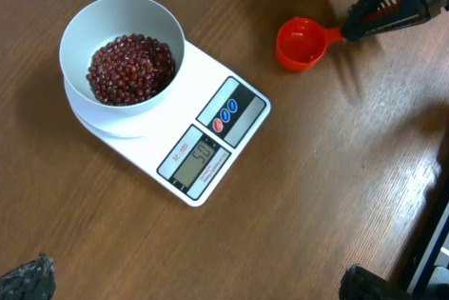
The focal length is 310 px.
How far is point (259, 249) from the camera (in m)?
0.342
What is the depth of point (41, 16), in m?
0.398
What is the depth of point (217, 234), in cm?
34.4
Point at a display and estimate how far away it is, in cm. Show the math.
Location: (200, 156)
Edges: (180, 182), (209, 145)
Apparent span = √((209 - 180)² + (182 - 145)²) = 47 px
Actual span ≈ 5.3 cm
Distance from the camera = focal length × actual span / apparent span = 310 × 5.3 / 47 = 35.0 cm
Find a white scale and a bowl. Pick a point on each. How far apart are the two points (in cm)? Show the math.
White scale: pixel (181, 141), depth ≈ 34.3 cm
Bowl: pixel (109, 19), depth ≈ 32.3 cm
Gap in the image plane ≈ 14.6 cm
Depth gap = 34.3 - 32.3 = 2.0 cm
Straight-line distance = √(gap in the image plane² + depth gap²) = √(14.6² + 2.0²) = 14.7 cm
